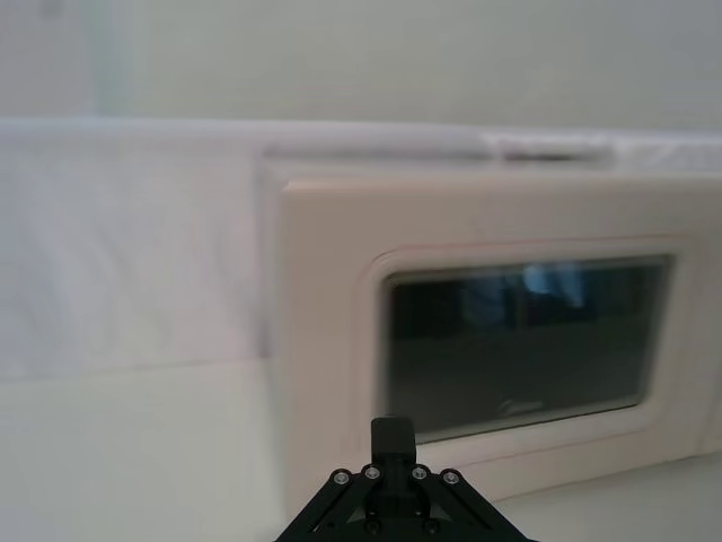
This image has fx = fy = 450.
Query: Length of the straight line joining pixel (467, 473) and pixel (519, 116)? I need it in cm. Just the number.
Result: 58.1
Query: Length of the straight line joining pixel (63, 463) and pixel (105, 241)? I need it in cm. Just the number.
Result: 23.1
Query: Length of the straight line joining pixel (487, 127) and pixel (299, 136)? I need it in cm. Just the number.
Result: 24.9
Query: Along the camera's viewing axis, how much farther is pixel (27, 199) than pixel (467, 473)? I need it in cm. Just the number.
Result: 14.2
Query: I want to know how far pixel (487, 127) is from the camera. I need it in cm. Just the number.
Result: 58.6
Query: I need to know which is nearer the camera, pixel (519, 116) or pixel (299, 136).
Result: pixel (299, 136)
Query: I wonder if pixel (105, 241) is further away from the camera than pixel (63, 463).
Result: yep
